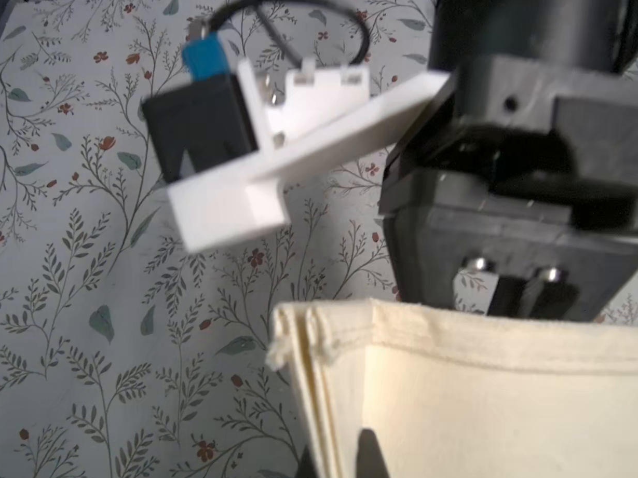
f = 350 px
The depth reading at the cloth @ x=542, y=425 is 111 mm.
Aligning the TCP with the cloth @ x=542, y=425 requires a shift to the right.
